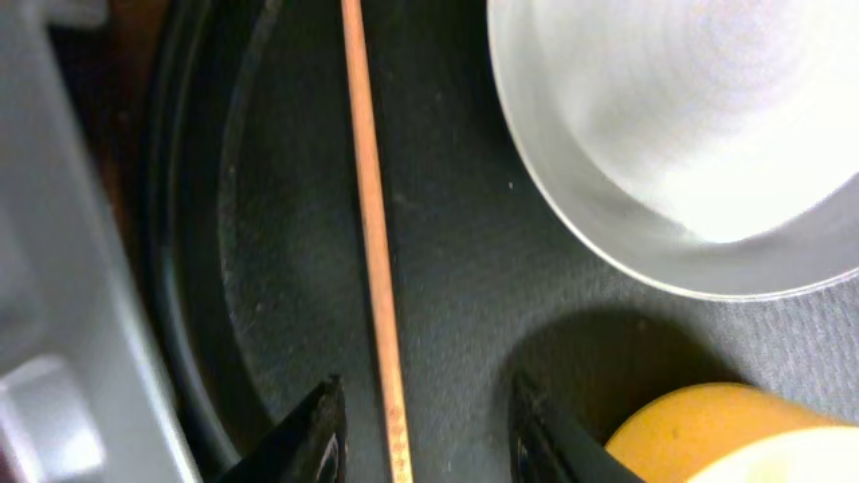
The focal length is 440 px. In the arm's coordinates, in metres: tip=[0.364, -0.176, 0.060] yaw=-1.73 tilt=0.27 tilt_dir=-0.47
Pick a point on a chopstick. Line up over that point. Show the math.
Chopstick: pixel (373, 242)
Spot straight below the gripper: (413, 301)
Offset right in the picture ≈ -0.014 m
Offset up in the picture ≈ 0.022 m
Picture right, in the arm's axes = (cos(yaw), sin(yaw)) = (cos(-1.73), sin(-1.73)) = (-0.159, -0.987)
Picture up, in the arm's axes = (-sin(yaw), cos(yaw)) = (0.987, -0.159)
Move = offset right × picture right + offset up × picture up = -0.014 × (-0.159, -0.987) + 0.022 × (0.987, -0.159) = (0.024, 0.010) m
New position = tip + move = (0.364, -0.176) + (0.024, 0.010) = (0.388, -0.166) m
Length of the move = √(0.024² + 0.010²) = 0.026 m
Lined up to begin with (within 0.02 m)? 0.026 ≥ 0.02, so no
